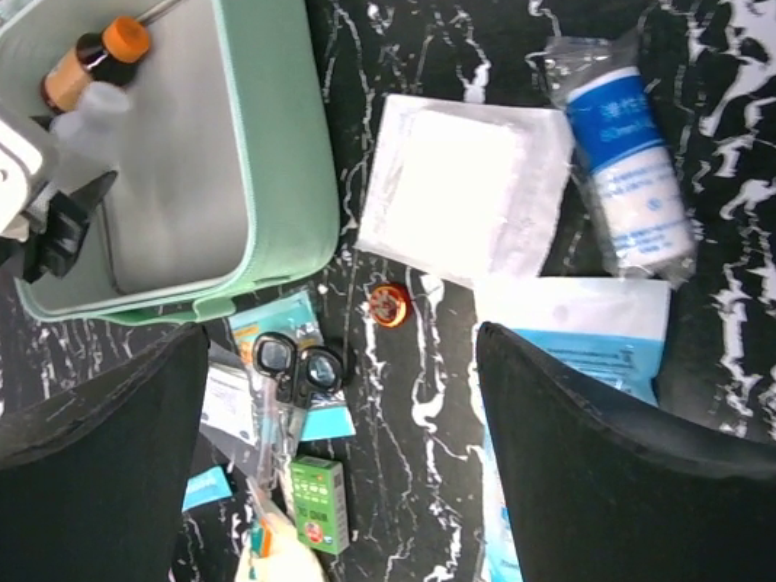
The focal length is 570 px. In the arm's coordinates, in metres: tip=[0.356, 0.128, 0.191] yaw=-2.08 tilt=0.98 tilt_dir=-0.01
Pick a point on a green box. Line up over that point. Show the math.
Green box: at (321, 520)
Spot straight below the gripper: (543, 287)
Error right in the image ≈ -0.141 m
Error up in the image ≈ -0.160 m
Image right, in the arm's axes = (cos(yaw), sin(yaw)) = (cos(-2.08), sin(-2.08)) = (-0.487, -0.873)
Image up, in the arm's axes = (-sin(yaw), cos(yaw)) = (0.873, -0.487)
Move = error right * image right + error up * image up = -0.141 * (-0.487, -0.873) + (-0.160) * (0.873, -0.487) = (-0.071, 0.201) m
Target = tip + move = (0.356, 0.128) + (-0.071, 0.201) = (0.285, 0.329) m
Distance to move = sqrt((-0.071)^2 + 0.201^2) = 0.213 m
Already lined up (within 0.02 m)? 0.213 >= 0.02, so no
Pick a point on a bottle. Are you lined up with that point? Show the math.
Bottle: at (108, 54)
Spot straight below the gripper: (543, 287)
Error right in the image ≈ -0.303 m
Error up in the image ≈ 0.161 m
Image right, in the arm's axes = (cos(yaw), sin(yaw)) = (cos(-2.08), sin(-2.08)) = (-0.487, -0.873)
Image up, in the arm's axes = (-sin(yaw), cos(yaw)) = (0.873, -0.487)
Move = error right * image right + error up * image up = -0.303 * (-0.487, -0.873) + 0.161 * (0.873, -0.487) = (0.288, 0.186) m
Target = tip + move = (0.356, 0.128) + (0.288, 0.186) = (0.644, 0.314) m
Distance to move = sqrt(0.288^2 + 0.186^2) = 0.343 m
Lined up (within 0.02 m)? 0.343 >= 0.02, so no
